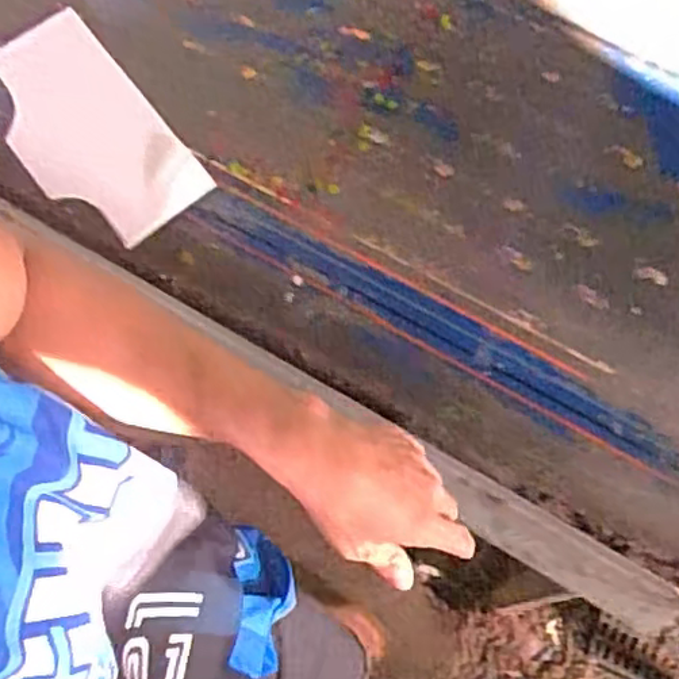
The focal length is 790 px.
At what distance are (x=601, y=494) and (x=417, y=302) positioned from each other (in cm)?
23.9

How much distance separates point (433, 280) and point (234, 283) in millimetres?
189

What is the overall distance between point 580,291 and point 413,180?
0.653 ft

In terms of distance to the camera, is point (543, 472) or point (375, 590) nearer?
point (543, 472)

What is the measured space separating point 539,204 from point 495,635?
36.47 inches

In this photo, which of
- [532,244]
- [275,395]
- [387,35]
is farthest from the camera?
[387,35]

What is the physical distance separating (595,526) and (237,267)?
40.7 cm

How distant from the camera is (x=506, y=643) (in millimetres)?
1409

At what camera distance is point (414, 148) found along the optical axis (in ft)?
2.661

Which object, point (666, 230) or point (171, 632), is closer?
point (171, 632)

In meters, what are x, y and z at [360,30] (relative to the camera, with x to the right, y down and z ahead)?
(0.022, -0.320, 0.850)

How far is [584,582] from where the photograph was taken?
2.147ft

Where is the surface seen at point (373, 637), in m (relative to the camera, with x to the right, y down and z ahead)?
(0.063, 0.544, 1.396)

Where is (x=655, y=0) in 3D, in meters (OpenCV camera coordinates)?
(0.334, -0.356, 0.861)

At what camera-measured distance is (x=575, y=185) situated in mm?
782

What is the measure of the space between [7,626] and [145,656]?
0.207m

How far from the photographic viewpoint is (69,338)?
465 millimetres

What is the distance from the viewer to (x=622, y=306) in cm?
73.0

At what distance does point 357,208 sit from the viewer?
0.791 metres

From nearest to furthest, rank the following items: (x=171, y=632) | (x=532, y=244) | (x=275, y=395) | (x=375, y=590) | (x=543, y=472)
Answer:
(x=275, y=395) → (x=171, y=632) → (x=543, y=472) → (x=532, y=244) → (x=375, y=590)

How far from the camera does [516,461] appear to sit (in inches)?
26.91

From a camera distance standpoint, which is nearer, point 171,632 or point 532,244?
point 171,632

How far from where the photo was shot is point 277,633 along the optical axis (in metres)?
0.722
